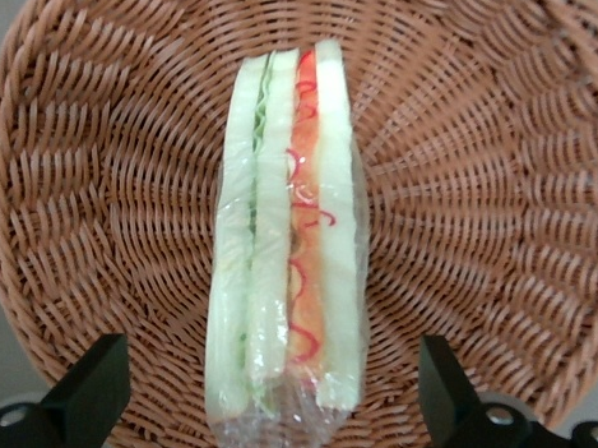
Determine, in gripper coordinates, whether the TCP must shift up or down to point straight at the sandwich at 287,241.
up

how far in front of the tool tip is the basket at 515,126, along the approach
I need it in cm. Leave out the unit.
8.9

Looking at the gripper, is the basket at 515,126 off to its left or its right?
right

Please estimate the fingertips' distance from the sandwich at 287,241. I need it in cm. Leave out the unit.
3.3

